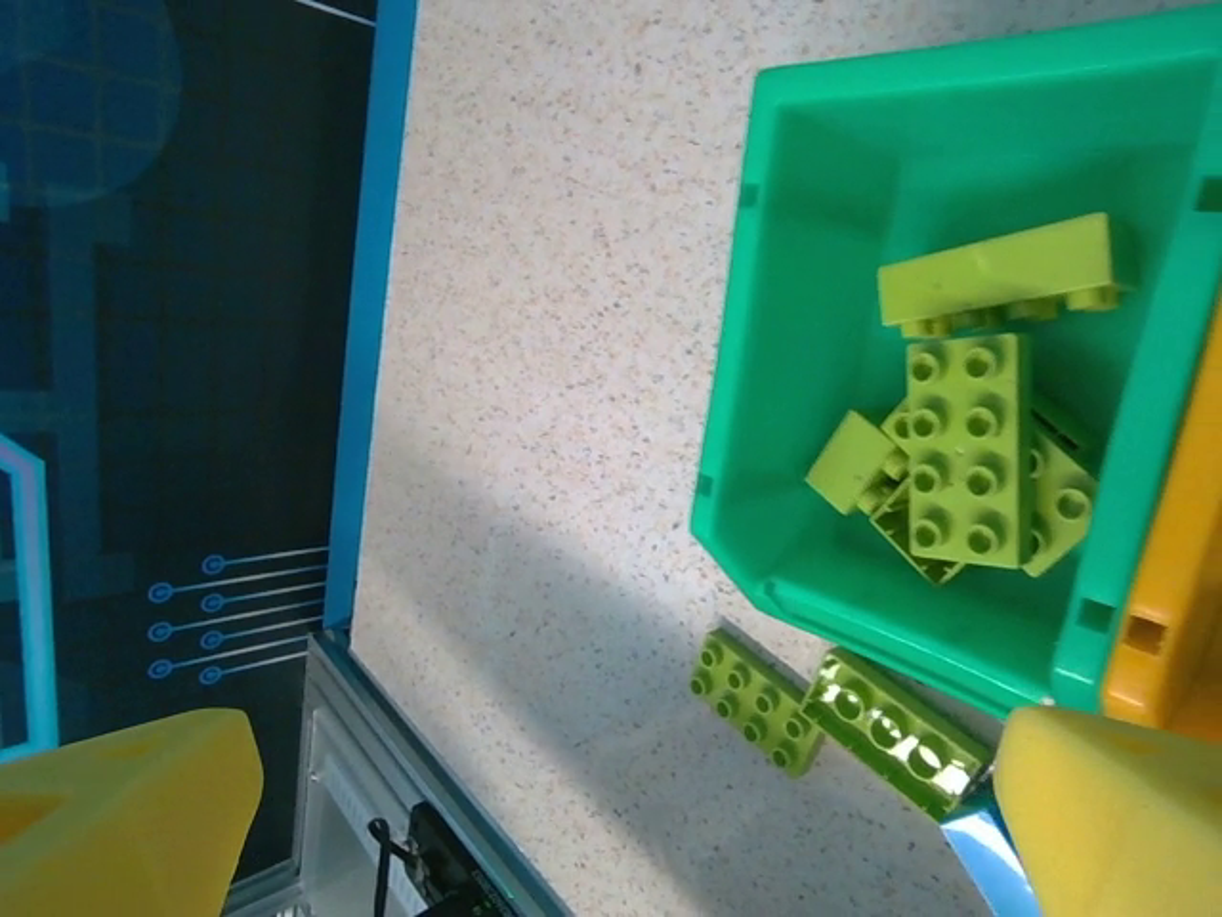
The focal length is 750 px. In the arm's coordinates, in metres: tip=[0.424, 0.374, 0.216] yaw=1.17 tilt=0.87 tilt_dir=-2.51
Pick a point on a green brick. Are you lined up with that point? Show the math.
Green brick: at (736, 682)
Where the gripper would land if lowered vertically: (1041, 563)
Gap right in the picture ≈ -0.129 m
Gap up in the picture ≈ -0.072 m
Picture right, in the arm's axes = (cos(yaw), sin(yaw)) = (cos(1.17), sin(1.17)) = (0.390, 0.921)
Picture up, in the arm's axes = (-sin(yaw), cos(yaw)) = (-0.921, 0.390)
Move = gap right * picture right + gap up * picture up = -0.129 * (0.390, 0.921) + (-0.072) * (-0.921, 0.390) = (0.016, -0.147) m
Target = tip + move = (0.424, 0.374) + (0.016, -0.147) = (0.440, 0.227) m
Length of the move = sqrt(0.016^2 + (-0.147)^2) = 0.148 m
Lined up (within 0.02 m)? 0.148 >= 0.02, so no
